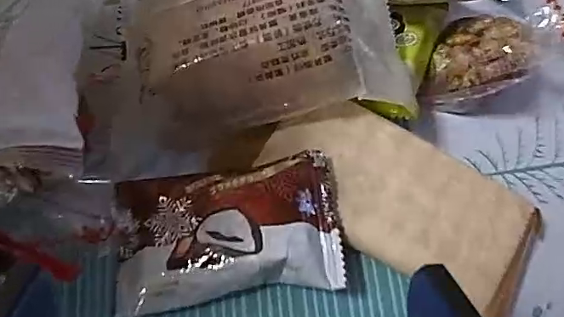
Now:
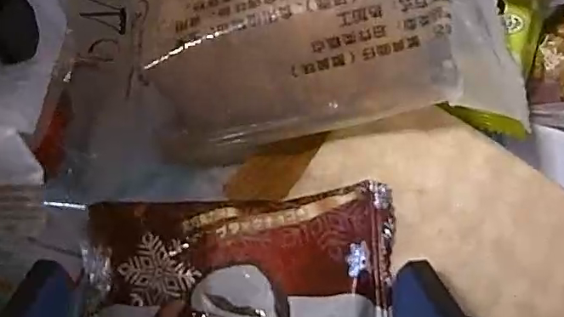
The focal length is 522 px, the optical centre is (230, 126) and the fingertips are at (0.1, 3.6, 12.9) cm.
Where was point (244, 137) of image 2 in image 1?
[221, 126]
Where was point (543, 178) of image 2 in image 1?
[433, 148]
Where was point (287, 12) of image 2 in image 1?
[245, 44]
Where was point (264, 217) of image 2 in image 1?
[239, 178]
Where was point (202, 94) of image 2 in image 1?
[191, 99]
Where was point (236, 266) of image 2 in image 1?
[224, 211]
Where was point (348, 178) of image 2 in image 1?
[293, 150]
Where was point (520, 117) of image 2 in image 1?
[409, 106]
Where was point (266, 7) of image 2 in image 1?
[231, 41]
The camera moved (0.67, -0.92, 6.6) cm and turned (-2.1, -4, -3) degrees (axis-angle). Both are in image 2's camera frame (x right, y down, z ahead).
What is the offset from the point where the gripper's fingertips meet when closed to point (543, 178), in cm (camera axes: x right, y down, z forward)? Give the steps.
Same point in image 1: (433, 148)
Lens distortion: too large to triangulate
Depth by eye: about 12.9 cm
Right of the camera: about 8.9 cm
Down from the camera: about 1.5 cm
Offset = (right, down, depth) - fingertips = (8.9, 1.5, 12.9) - (0.1, 3.6, 12.9) = (8.8, -2.1, 0.0) cm
Between the fingers? no
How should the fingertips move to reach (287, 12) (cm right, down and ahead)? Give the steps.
Same point in image 1: (245, 44)
Lens distortion: too large to triangulate
Depth by eye: about 11.8 cm
Right of the camera = (x - centre x) * depth / focal length = (287 - 230) * 11.8 / 522 = 1.3 cm
Down from the camera = (y - centre y) * depth / focal length = (12 - 126) * 11.8 / 522 = -2.6 cm
Offset = (right, down, depth) - fingertips = (1.3, -2.6, 11.8) - (0.1, 3.6, 12.9) = (1.2, -6.2, -1.1) cm
Between the fingers? no
